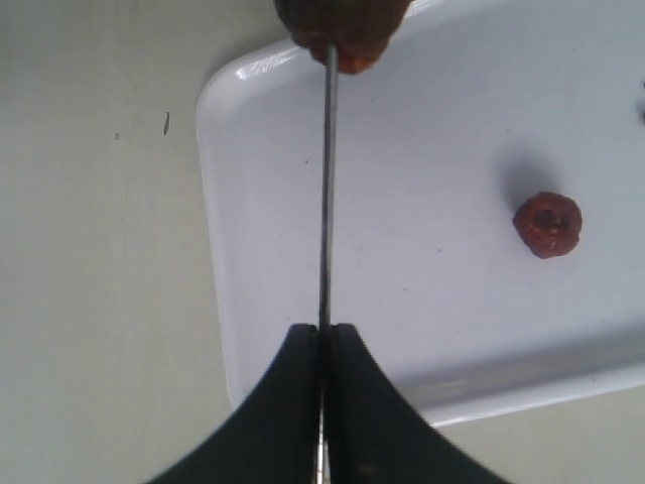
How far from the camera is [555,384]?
0.174 metres

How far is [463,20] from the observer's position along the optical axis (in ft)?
0.775

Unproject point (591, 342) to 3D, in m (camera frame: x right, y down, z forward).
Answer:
(0.097, 0.043, 0.180)

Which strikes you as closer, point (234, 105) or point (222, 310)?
point (222, 310)

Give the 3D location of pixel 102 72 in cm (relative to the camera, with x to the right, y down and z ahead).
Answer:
(-13.0, -8.9, 29.8)

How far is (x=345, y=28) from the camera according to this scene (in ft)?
0.306

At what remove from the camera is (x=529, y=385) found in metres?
0.177

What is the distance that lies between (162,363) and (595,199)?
196mm

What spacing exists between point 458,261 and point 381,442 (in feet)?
0.462

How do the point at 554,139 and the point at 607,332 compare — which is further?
the point at 554,139

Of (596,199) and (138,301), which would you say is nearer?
(596,199)

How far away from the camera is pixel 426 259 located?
0.676 ft

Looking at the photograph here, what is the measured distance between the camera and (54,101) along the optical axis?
0.992ft

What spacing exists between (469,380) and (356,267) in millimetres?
63

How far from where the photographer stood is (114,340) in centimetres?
24.0

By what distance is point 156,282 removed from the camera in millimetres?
242

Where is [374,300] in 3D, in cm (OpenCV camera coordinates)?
(2.3, 3.3, 20.7)

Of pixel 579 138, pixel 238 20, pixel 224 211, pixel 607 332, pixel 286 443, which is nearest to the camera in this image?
pixel 286 443

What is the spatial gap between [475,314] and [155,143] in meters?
0.184

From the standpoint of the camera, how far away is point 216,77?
0.257 metres

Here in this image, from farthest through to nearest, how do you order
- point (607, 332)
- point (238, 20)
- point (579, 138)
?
point (238, 20), point (579, 138), point (607, 332)

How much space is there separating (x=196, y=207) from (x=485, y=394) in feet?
0.511

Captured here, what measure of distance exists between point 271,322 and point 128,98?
0.523 ft
